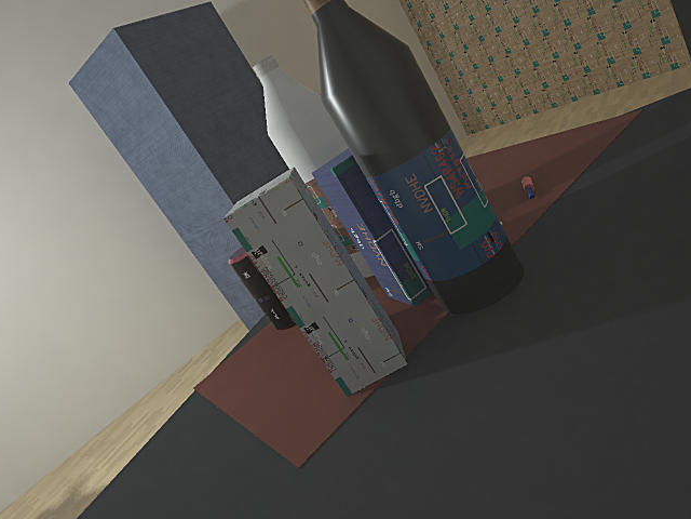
- the camera and the box near x=317, y=281 less than 70 centimetres apart?
- Yes
- Can you tell me whether the spot at x=385, y=267 or the spot at x=348, y=271 is closer to the camera?
- The spot at x=348, y=271
- Please compare the spot at x=470, y=373 and the spot at x=358, y=203 and say which is nearer to the camera.
- The spot at x=470, y=373
